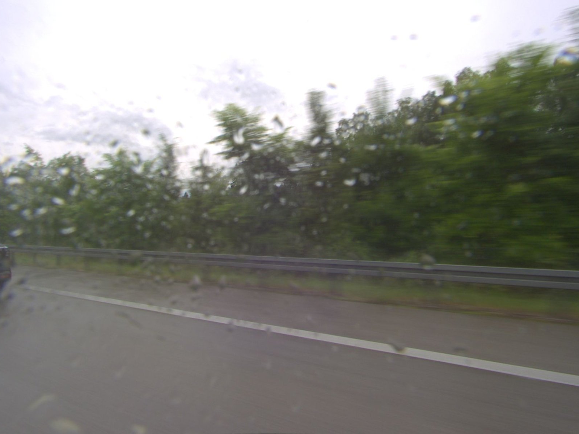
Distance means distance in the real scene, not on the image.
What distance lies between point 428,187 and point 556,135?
294 cm

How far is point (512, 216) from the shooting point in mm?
9314

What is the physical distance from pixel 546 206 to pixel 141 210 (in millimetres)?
14464

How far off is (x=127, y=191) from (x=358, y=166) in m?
11.2

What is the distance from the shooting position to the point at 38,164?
19.8 metres

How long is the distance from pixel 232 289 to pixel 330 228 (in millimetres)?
4560

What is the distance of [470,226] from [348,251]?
732 inches

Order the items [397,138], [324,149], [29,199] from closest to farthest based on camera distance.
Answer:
[397,138] → [324,149] → [29,199]

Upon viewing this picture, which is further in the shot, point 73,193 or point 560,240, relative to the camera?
point 73,193

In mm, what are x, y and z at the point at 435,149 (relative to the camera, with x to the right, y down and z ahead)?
(4552, -2028, 11454)

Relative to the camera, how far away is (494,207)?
964 cm

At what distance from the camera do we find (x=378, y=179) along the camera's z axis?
10805 mm

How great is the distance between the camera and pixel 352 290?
868cm

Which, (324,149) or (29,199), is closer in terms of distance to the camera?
(324,149)

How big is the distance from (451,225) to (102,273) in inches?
419

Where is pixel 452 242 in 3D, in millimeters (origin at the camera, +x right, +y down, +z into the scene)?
(4305, 660, 9699)

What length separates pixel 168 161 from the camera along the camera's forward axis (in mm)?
16018

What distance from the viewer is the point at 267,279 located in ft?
33.8

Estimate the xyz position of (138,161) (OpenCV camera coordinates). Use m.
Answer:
(-6.94, -2.47, 15.96)

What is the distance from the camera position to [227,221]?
14.0 metres

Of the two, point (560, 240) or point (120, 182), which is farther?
point (120, 182)

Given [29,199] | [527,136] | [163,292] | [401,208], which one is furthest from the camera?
[29,199]

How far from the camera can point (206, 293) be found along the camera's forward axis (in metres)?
8.14
